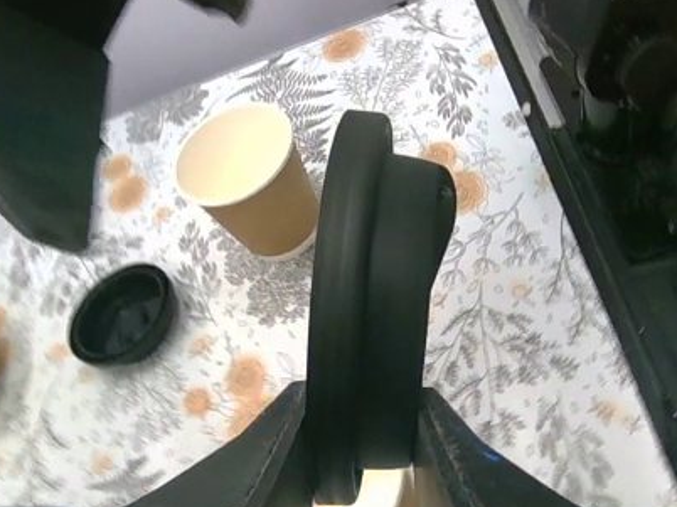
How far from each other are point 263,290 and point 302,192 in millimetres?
82

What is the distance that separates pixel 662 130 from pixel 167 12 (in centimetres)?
46.2

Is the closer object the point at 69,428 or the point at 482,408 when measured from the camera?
the point at 482,408

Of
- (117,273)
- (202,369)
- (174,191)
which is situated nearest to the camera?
(202,369)

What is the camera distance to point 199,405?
0.460 meters

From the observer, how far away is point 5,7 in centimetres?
16.2

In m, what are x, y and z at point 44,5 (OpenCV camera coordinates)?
(-0.072, -0.061, 0.172)

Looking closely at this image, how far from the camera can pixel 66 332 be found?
542 mm

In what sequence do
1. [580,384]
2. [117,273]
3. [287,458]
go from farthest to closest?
[117,273] > [580,384] > [287,458]

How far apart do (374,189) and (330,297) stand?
0.073ft

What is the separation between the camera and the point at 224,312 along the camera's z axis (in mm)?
499

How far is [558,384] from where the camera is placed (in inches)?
15.13

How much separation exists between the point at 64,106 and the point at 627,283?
0.354 m

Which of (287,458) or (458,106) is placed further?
(458,106)

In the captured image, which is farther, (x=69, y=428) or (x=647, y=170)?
(x=69, y=428)

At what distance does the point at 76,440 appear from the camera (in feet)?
1.571

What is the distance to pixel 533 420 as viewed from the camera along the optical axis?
0.377 m

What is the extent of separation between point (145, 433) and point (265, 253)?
155 mm

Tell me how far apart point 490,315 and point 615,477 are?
12.6 centimetres

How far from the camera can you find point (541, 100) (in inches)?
20.15

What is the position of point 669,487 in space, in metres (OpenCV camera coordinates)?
(0.177, 0.124, 0.333)

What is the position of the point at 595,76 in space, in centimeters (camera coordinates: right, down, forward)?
(14.4, -9.9, 37.4)

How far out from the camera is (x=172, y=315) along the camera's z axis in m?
0.498
